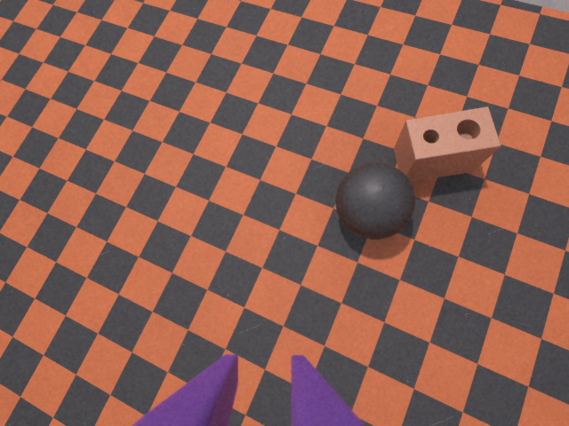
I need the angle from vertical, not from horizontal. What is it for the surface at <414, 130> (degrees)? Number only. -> 89
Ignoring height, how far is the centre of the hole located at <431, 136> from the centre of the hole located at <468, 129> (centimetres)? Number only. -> 3.0
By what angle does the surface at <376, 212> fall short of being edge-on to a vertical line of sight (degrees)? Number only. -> 56
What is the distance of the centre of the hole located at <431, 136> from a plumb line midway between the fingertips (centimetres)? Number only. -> 20.2
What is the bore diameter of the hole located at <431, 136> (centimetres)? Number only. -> 1.3
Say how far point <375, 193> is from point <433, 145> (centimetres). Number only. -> 6.7
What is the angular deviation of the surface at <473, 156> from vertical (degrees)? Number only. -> 0
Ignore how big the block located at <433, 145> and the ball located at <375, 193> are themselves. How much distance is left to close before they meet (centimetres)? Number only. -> 0.9
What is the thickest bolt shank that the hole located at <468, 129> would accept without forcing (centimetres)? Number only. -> 1.8
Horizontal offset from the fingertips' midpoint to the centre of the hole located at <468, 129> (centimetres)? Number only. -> 22.5
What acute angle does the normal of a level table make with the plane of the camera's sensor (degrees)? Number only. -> 73
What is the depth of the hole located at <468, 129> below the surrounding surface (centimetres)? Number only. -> 1.7
